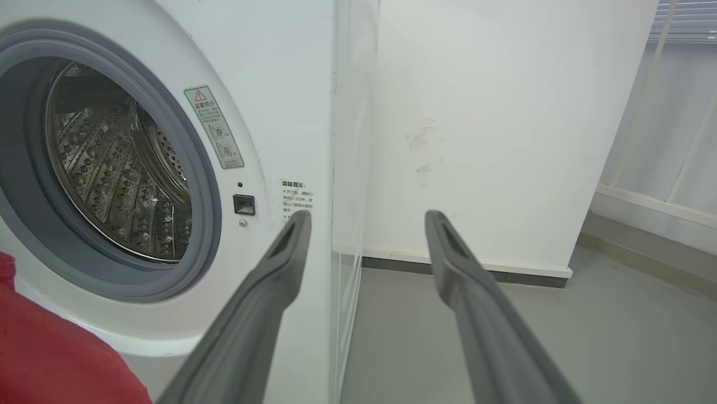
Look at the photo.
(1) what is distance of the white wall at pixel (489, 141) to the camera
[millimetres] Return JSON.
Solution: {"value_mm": 844}
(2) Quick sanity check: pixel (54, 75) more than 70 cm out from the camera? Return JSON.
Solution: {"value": false}
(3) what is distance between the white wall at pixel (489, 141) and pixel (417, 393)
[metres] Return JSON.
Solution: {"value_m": 0.683}
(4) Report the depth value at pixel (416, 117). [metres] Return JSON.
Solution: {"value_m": 0.851}
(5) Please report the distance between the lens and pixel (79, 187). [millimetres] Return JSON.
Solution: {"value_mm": 558}
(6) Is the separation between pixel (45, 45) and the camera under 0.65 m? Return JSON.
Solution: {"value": true}
